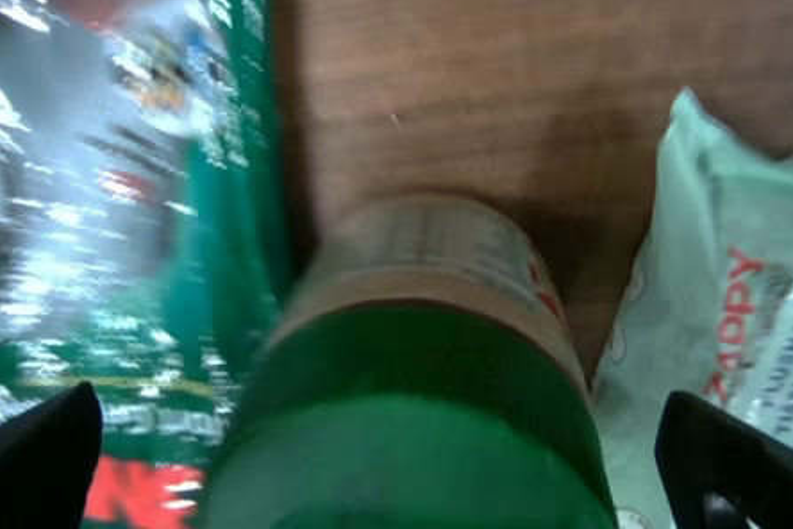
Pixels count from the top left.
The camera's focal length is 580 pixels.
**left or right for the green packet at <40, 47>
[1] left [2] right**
[1] left

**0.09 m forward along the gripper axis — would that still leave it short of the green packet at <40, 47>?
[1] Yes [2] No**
[2] No

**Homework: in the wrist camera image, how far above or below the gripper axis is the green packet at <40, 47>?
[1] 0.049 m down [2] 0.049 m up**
[2] 0.049 m up

